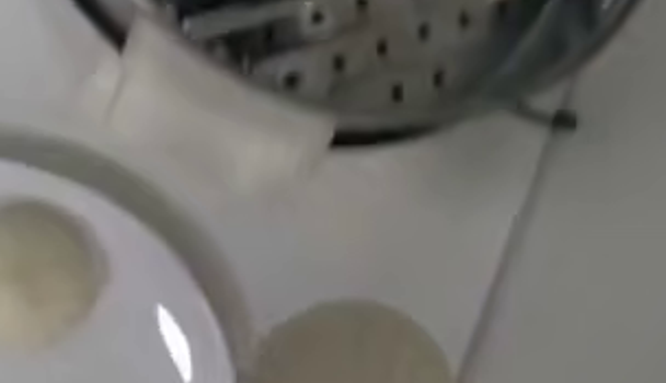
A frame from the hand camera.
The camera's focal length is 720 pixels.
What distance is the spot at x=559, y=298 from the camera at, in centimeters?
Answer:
~56.2 cm
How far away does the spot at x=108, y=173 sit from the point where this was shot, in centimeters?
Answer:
~45.7 cm
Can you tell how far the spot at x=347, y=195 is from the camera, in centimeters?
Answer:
~51.8 cm
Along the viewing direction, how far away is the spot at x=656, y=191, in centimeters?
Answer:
~61.3 cm
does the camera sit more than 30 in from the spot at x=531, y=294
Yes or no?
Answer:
no
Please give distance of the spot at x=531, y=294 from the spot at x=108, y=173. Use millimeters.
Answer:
~322 mm
